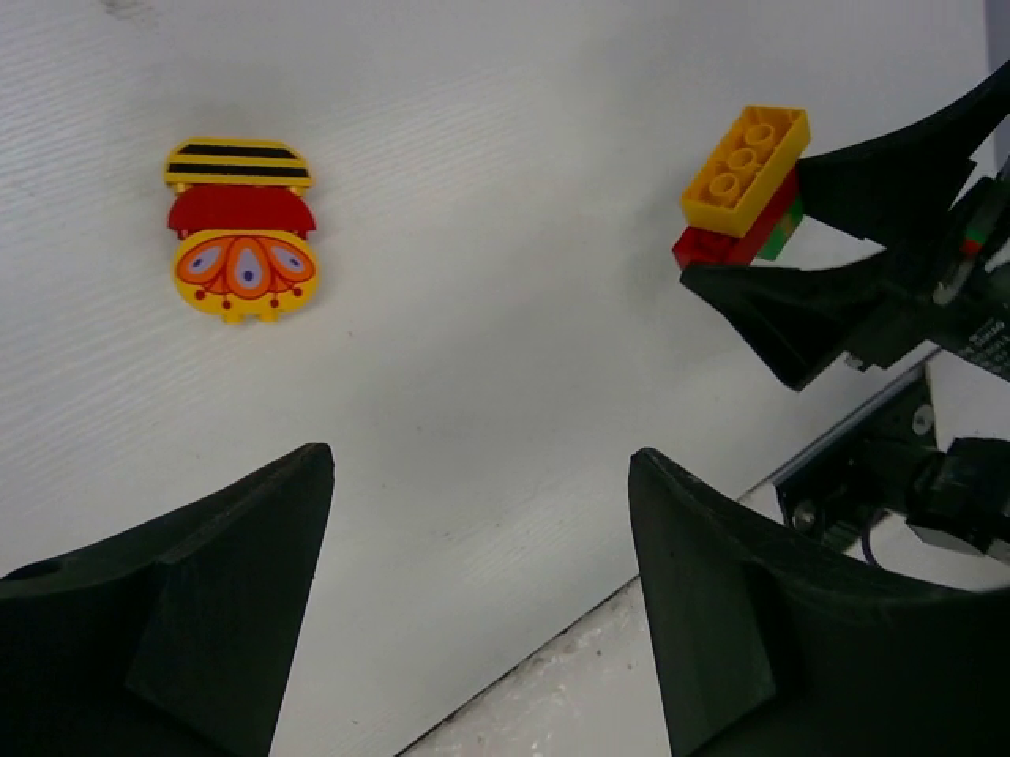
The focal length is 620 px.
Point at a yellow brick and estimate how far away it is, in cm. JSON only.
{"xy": [755, 156], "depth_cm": 29.5}
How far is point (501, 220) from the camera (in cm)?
36.0
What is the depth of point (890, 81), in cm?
47.5
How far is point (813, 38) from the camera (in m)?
0.434
